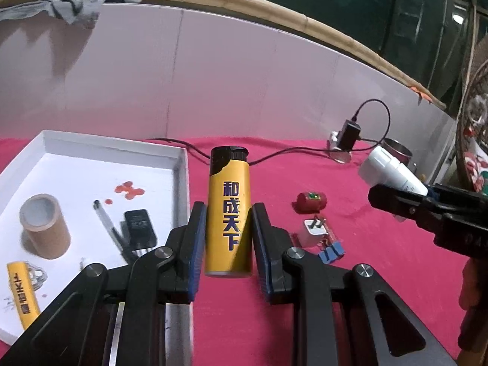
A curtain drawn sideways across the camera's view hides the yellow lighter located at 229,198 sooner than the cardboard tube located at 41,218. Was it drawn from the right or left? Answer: right
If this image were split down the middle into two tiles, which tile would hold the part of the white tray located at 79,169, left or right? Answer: left
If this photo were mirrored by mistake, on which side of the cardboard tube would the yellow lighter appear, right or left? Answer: left
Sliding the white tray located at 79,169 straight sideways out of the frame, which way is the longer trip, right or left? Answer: right
